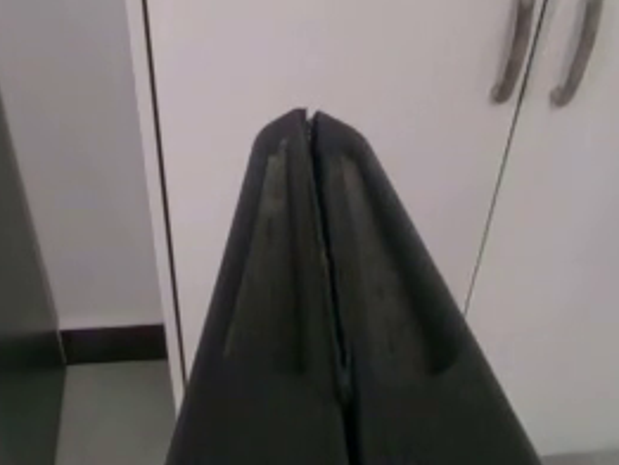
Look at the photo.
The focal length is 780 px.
Is the separation between the surface at (209, 190) and the camera under 40 cm? Yes or no? no
Compare the surface at (124, 207) with the surface at (188, 138): which one is closer to the camera? Answer in a sentence. Of the two, the surface at (124, 207) and the surface at (188, 138), the one nearest the camera is the surface at (188, 138).
What's the distance to the surface at (480, 269) from the camera position in centimetres? Answer in a sentence. The surface at (480, 269) appears at a camera distance of 61.3 cm.
The surface at (553, 179) vs the surface at (48, 195): is the first one farther from the camera? Yes or no? no
The surface at (513, 115) — depth in centimetres? Answer in a sentence. Relative to the camera, the surface at (513, 115) sits at a depth of 50.9 cm.
